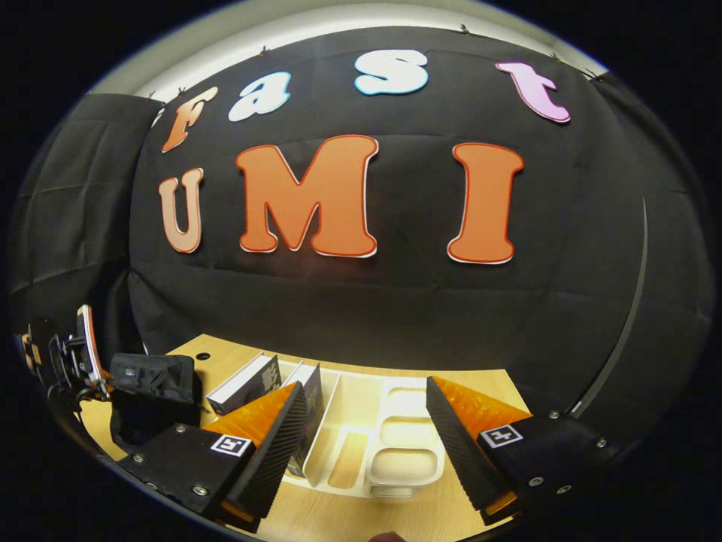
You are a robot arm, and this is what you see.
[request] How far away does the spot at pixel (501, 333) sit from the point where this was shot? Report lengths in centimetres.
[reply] Roughly 54.3 cm
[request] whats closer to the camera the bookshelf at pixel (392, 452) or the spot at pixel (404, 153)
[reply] The bookshelf at pixel (392, 452)
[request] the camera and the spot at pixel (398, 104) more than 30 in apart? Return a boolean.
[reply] False
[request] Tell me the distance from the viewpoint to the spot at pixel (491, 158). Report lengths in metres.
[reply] Roughly 0.406 m
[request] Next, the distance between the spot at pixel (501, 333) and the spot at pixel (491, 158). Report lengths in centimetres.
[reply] Roughly 48.6 cm
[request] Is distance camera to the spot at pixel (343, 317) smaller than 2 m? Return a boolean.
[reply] True
